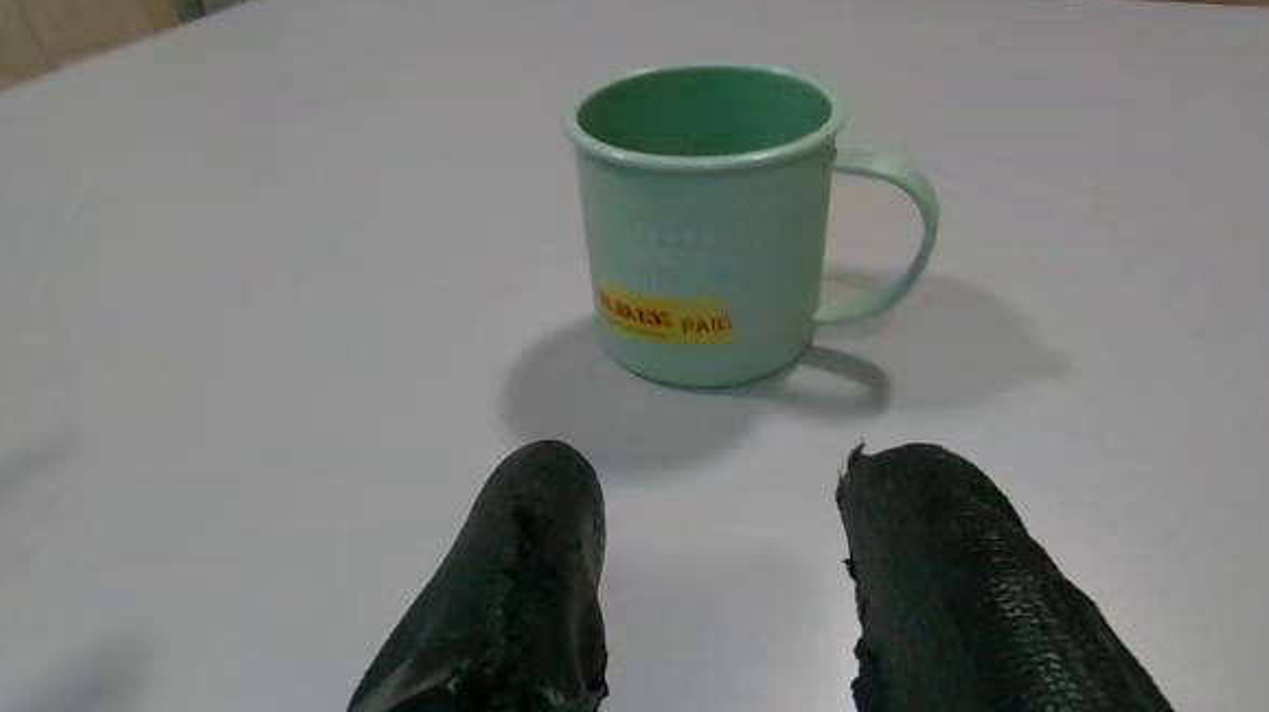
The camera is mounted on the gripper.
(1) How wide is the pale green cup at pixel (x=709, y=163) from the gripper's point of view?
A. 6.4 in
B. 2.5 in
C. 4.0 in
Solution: C.
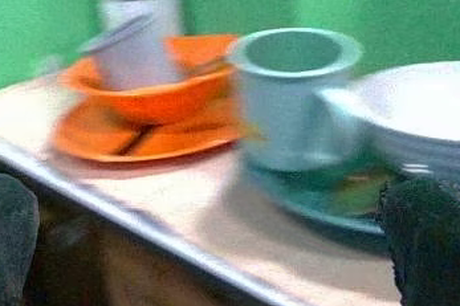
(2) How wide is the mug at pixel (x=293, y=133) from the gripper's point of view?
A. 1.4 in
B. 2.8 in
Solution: B.
